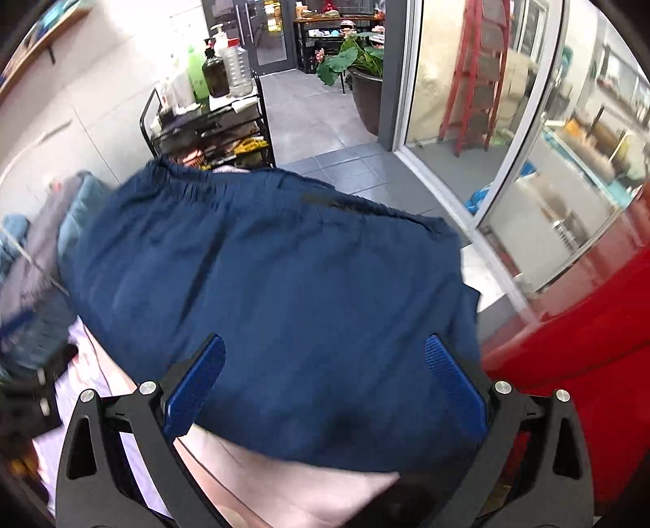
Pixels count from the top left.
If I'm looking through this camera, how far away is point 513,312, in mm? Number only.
1050
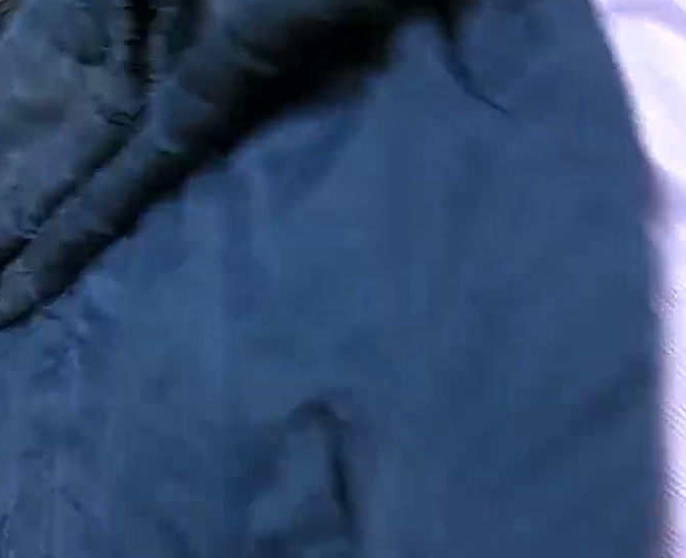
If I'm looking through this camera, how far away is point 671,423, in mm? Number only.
142
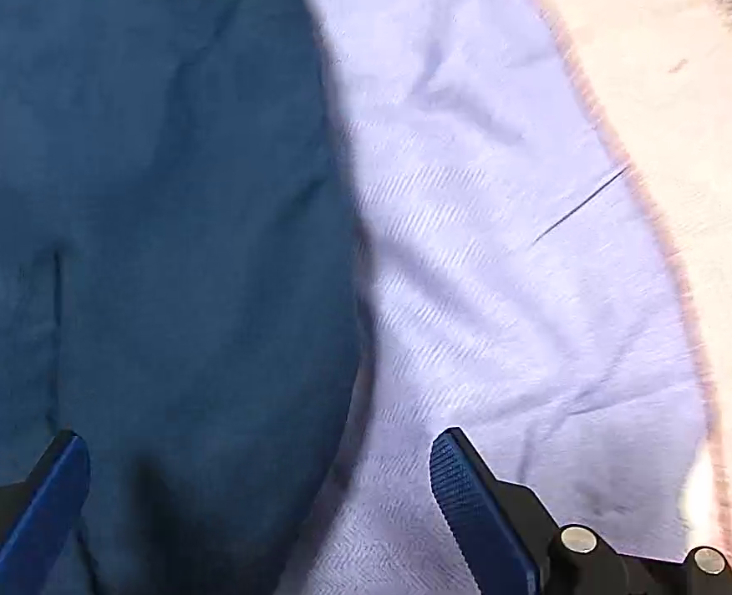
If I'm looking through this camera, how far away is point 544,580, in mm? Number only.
73
